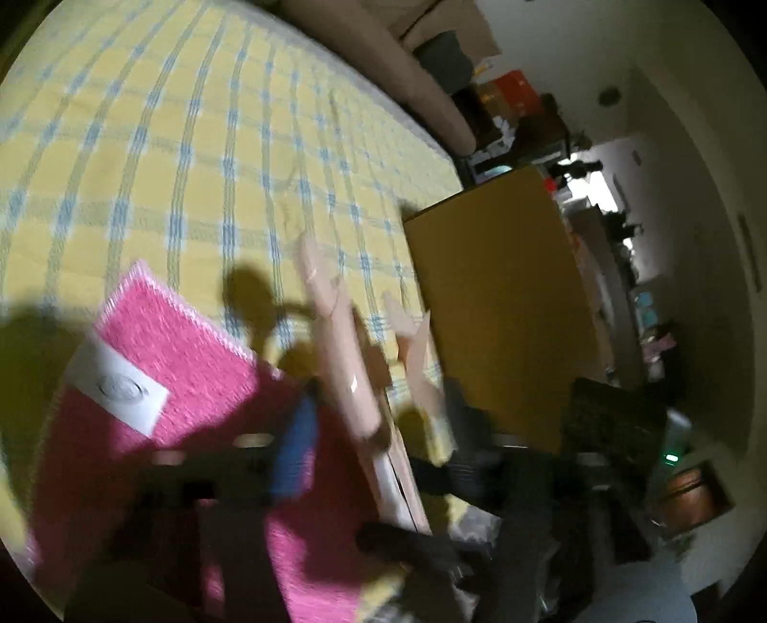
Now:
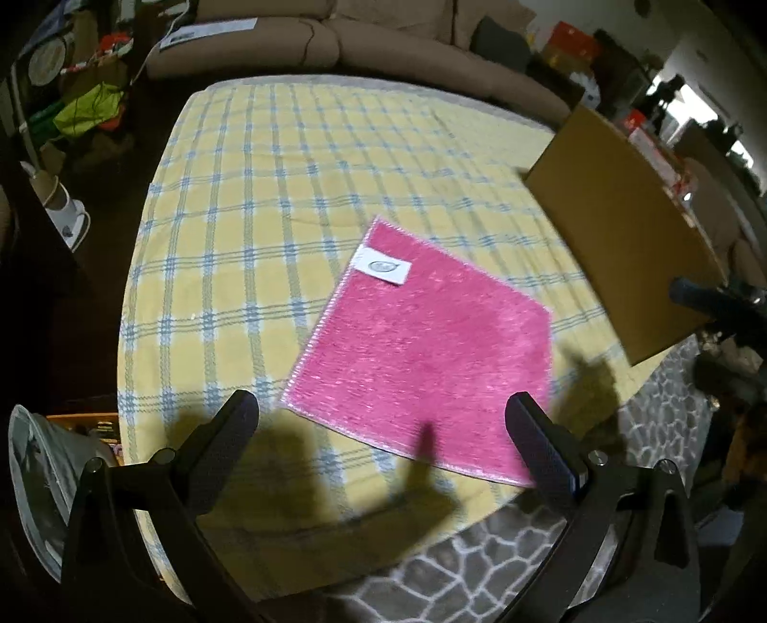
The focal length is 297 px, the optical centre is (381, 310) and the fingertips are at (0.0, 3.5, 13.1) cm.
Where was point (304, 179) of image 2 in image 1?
[71, 152]
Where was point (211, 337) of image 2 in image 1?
out of view
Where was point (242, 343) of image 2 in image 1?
out of view
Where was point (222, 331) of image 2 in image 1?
out of view
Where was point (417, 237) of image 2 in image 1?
[200, 318]
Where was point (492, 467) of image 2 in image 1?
out of view
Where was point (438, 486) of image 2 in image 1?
out of view
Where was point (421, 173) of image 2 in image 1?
[260, 178]
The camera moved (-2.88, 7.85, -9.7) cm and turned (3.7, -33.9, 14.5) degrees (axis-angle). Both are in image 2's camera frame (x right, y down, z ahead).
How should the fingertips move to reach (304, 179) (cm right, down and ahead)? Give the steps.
In image 1: (71, 152)
Lens distortion: significant, but it mostly cancels in the depth
Without the rotation = (71, 152) rotated by (-3.7, 33.9, -14.5) degrees = (302, 257)
Shift in y = 257 - 179 = 78 px
Pixels from centre = 257 - 310 = -53 px
Depth = (focal length · move down - pixels from centre · move ahead) / shift = (297 · 7.85 - (-53) · (-9.7)) / 78 = (2331.45 - 514.1) / 78 = 1817.35 / 78 = 23.3 cm
Right of the camera ≈ -6.6 cm
Down from the camera ≈ -11.3 cm
Offset = (right, down, depth) - fingertips = (-6.6, -11.3, 23.3) - (0.0, 3.5, 13.1) = (-6.6, -14.8, 10.2) cm
If I closed now, would that point be between the fingertips? no
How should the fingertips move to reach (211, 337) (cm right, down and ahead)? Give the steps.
In image 1: out of view, so can't triangulate
Estimated depth ≈ 15.3 cm
Right of the camera ≈ -9.9 cm
Down from the camera ≈ 1.6 cm
Offset = (right, down, depth) - fingertips = (-9.9, 1.6, 15.3) - (0.0, 3.5, 13.1) = (-9.9, -1.9, 2.2) cm
If I closed now, would that point be between the fingertips? no
